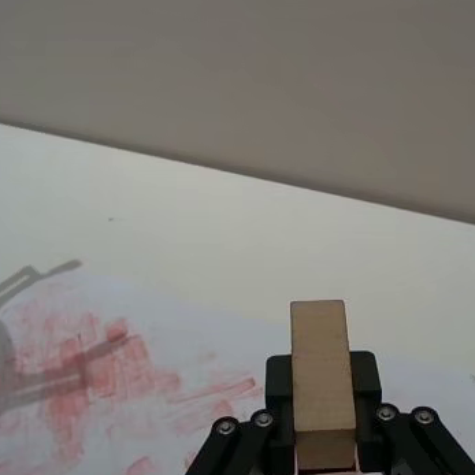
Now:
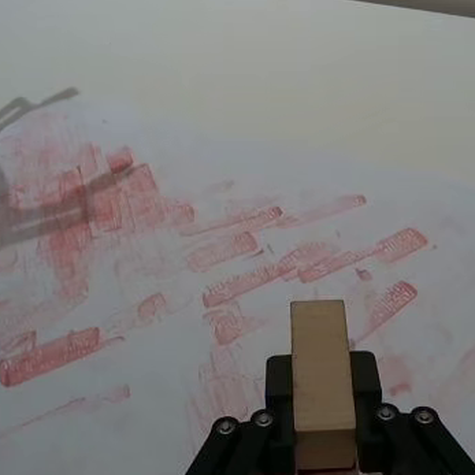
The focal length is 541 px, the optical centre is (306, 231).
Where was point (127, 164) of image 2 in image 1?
[123, 334]
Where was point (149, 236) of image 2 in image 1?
[140, 402]
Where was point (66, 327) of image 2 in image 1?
out of view
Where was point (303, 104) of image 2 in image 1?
[275, 285]
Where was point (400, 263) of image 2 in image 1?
hidden
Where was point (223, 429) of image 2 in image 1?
on the gripper
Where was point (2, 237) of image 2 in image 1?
[6, 400]
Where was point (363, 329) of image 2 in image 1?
out of view
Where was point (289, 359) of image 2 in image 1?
on the gripper
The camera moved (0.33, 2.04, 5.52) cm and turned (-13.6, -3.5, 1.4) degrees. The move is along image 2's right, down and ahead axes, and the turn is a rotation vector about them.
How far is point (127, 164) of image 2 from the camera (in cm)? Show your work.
Same point in image 1: (123, 334)
Lens distortion: small
With the camera's turn undone = (123, 334) rotated by (13.6, 3.5, -1.4) degrees = (163, 208)
Shift in y = 208 - 164 = 44 px
Pixels from centre = 208 - 231 = -23 px
Depth = (focal length * move down - pixels from centre * move ahead) / shift = (541 * 2.04 - (-23) * 5.52) / 44 = (1103.64 - (-126.96)) / 44 = 1230.6 / 44 = 28.0 cm
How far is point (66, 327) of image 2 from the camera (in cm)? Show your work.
Same point in image 1: out of view, so can't triangulate
Depth by eye ~ 21.9 cm
